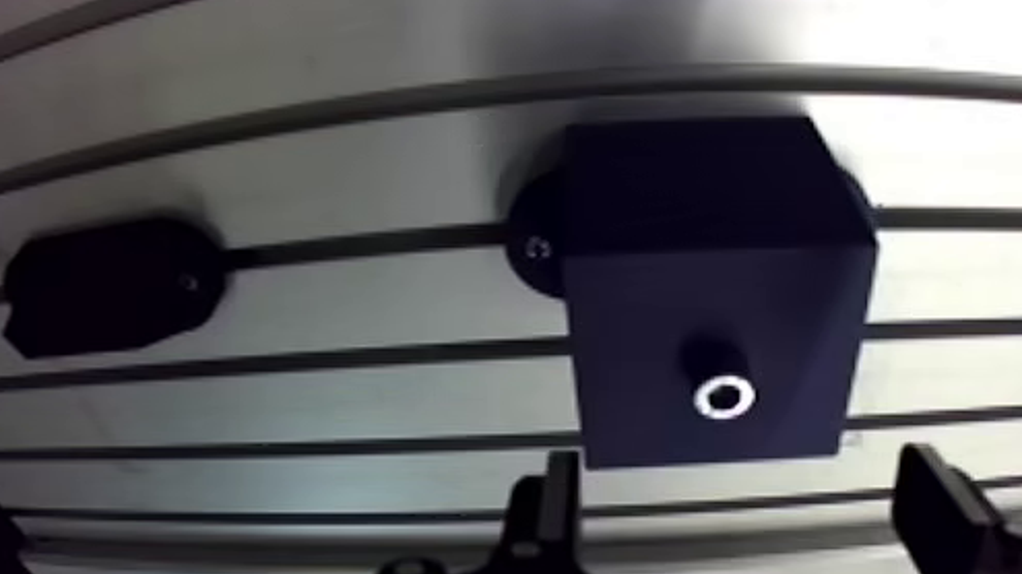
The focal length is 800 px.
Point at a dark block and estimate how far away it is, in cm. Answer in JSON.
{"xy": [721, 244], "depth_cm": 17.9}
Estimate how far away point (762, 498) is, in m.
0.352
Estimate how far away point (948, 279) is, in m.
0.267
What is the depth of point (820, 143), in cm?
21.2
